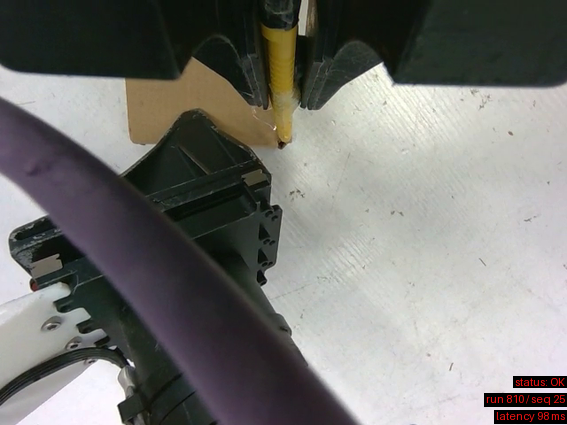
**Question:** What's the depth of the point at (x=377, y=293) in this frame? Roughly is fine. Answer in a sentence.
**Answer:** That's 29 centimeters.

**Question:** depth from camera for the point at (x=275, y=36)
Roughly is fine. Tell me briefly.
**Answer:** 10 centimeters from the camera.

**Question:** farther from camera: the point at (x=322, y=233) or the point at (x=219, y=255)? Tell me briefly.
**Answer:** Probably the point at (x=322, y=233).

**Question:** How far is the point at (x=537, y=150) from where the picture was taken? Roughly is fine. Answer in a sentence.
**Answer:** I'd estimate 27 centimeters.

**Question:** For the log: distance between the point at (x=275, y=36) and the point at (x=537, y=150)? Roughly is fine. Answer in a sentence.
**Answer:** That's roughly 26 centimeters.

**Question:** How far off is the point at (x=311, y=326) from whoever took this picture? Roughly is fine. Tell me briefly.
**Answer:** 30 centimeters.

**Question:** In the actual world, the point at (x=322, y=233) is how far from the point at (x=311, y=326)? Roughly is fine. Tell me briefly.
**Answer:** approx 8 centimeters

